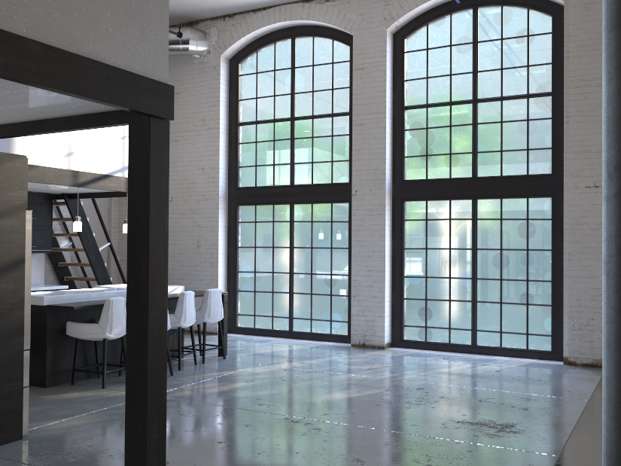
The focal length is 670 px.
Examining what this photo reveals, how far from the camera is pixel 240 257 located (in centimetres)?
1146

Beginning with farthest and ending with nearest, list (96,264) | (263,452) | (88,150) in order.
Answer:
(96,264) → (88,150) → (263,452)

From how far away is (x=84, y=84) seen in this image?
10.4 feet

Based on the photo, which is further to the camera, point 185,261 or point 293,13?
point 185,261

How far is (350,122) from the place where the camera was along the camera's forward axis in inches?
412

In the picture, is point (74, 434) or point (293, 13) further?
point (293, 13)

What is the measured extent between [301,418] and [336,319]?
4762mm

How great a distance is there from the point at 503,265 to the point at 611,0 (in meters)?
8.06

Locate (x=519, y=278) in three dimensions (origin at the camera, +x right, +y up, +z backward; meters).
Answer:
(2.90, -0.64, -9.26)

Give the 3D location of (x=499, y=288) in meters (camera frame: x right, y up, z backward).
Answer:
(2.65, -0.78, -9.38)

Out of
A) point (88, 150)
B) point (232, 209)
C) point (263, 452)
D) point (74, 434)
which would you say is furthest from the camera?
point (232, 209)

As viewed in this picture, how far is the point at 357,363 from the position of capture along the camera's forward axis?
28.3 feet

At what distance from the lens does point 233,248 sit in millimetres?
11460

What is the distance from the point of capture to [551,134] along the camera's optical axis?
9.10 m

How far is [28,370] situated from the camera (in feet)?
17.0

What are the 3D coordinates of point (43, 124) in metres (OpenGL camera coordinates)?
(-1.67, 0.68, -4.17)

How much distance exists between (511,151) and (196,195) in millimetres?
5288

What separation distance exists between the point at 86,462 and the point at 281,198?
6880 millimetres

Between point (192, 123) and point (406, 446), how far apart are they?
7.98 metres

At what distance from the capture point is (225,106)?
11.5m

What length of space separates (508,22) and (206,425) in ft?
22.9

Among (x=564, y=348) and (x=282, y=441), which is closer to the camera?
(x=282, y=441)

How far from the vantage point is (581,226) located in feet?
28.2
